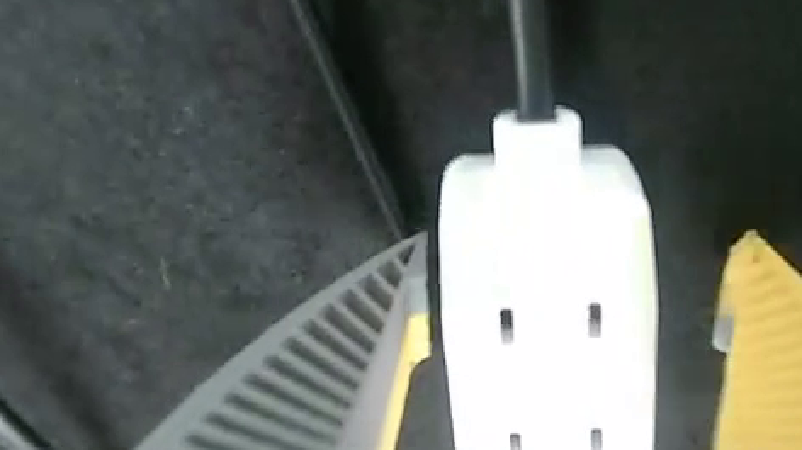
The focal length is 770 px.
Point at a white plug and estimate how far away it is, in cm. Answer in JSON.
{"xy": [547, 241], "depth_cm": 10.1}
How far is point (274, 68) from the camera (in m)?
0.114
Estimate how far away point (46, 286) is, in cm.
13.0
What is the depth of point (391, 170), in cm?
12.0
